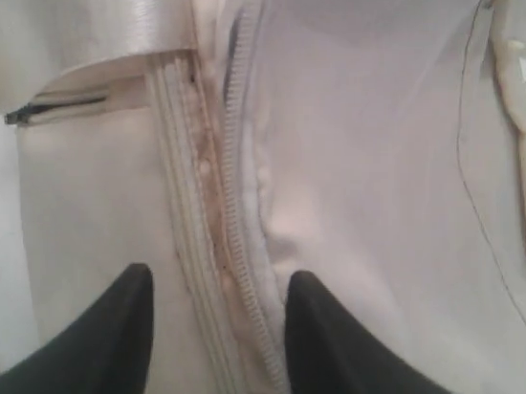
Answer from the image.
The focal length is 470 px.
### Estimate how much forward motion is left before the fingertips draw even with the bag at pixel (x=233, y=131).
I'd say 42 mm.

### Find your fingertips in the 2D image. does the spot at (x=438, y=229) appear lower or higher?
In the 2D image, the spot at (x=438, y=229) appears higher than the fingertips.

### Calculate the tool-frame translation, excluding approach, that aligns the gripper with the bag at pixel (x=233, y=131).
The gripper should go 5 mm right and 34 mm up.

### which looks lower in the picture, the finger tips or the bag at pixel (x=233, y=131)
The finger tips are lower in the picture.

